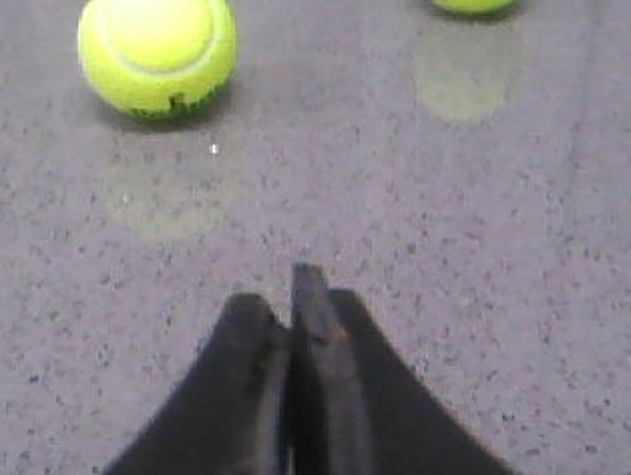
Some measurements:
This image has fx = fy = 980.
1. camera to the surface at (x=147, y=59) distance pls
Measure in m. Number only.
0.393
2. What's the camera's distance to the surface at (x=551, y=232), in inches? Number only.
14.0
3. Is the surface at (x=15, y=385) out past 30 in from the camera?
No
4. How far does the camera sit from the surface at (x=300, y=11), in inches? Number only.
21.3
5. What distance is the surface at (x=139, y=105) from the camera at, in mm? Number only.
410
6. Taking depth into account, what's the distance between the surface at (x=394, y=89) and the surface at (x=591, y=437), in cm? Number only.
21.8
